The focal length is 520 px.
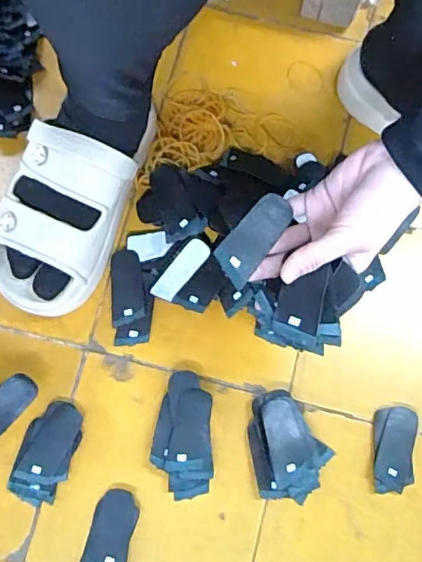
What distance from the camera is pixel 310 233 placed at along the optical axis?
40.4cm

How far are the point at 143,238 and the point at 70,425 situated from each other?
0.192m

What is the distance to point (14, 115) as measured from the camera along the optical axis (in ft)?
1.772

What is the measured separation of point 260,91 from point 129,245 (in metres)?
0.221

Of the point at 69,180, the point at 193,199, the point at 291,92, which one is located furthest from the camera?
the point at 291,92

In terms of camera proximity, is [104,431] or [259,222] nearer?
[259,222]

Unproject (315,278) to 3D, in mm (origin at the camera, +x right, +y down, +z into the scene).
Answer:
(76, -1, 377)

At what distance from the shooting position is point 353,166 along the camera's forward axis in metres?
0.380

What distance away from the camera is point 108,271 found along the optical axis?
20.50 inches

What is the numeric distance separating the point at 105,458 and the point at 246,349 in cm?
16.6

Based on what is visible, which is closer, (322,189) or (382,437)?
(322,189)

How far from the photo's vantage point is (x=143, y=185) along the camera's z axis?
0.529m

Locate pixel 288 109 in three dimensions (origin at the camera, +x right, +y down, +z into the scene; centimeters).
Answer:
(8.3, -18.6, 56.3)

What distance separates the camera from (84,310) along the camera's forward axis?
0.518 metres

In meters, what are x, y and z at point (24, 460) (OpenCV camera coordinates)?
(-0.169, 0.163, 0.474)

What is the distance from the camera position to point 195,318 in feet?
1.672

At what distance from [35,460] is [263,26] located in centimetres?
50.9

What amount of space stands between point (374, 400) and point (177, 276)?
0.740ft

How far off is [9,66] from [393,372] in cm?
49.7

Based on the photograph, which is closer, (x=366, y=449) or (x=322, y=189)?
(x=322, y=189)

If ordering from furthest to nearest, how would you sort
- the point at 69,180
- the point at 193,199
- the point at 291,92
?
the point at 291,92 > the point at 193,199 > the point at 69,180

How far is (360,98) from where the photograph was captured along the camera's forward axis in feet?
1.785

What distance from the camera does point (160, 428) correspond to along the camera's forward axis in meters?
0.480
